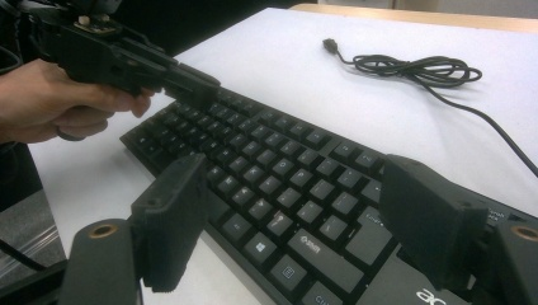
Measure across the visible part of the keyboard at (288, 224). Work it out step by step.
Physical size ≈ 12.3 cm
Edge pixels: (243, 268), (368, 149)
Apparent size = √((368 − 243)² + (268 − 149)²) = 173 px
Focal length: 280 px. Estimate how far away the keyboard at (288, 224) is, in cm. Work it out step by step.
Depth = focal length × physical size / apparent size = 280 × 12.3 / 173 = 19.9 cm
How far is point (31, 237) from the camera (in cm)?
110.1
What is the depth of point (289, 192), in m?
0.20
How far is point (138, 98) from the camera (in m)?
0.23
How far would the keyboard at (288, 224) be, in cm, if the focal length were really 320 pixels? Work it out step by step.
Depth = focal length × physical size / apparent size = 320 × 12.3 / 173 = 22.8 cm
